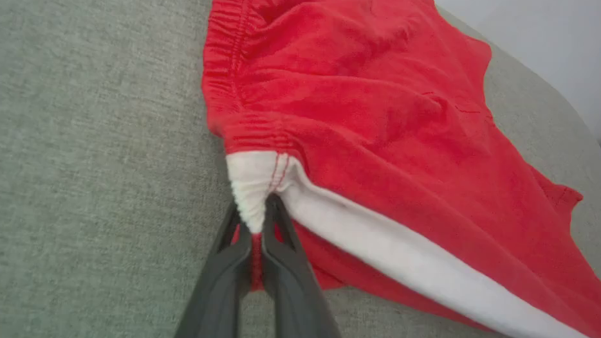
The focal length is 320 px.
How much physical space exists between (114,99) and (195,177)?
48 millimetres

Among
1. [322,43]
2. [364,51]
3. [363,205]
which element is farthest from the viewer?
[364,51]

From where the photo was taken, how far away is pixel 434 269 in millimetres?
162

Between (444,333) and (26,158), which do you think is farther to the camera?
(444,333)

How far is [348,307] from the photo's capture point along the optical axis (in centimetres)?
15.7

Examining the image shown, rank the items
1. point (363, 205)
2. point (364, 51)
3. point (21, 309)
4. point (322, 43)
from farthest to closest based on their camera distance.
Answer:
1. point (364, 51)
2. point (322, 43)
3. point (363, 205)
4. point (21, 309)

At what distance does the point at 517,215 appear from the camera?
0.783ft

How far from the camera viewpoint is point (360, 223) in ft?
0.469

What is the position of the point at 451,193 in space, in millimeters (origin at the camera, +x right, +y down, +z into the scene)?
(91, 15, 203)

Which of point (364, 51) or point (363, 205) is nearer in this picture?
point (363, 205)

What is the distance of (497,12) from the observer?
631 millimetres

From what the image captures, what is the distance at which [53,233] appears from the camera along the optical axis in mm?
103

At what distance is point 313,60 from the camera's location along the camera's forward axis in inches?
6.59

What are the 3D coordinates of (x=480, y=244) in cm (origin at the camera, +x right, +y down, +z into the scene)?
(9.8, 4.1, 18.5)

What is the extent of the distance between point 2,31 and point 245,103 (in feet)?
0.341

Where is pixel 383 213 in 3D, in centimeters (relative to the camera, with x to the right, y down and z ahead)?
(3.8, 2.1, 15.4)

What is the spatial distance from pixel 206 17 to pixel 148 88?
0.195ft

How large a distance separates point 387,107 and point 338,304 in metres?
0.105

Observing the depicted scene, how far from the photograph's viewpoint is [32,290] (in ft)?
0.317

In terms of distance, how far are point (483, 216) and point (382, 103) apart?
0.104 m

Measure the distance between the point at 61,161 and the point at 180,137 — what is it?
4.6cm

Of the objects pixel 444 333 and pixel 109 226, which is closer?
pixel 109 226

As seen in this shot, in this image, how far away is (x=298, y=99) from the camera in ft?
0.503
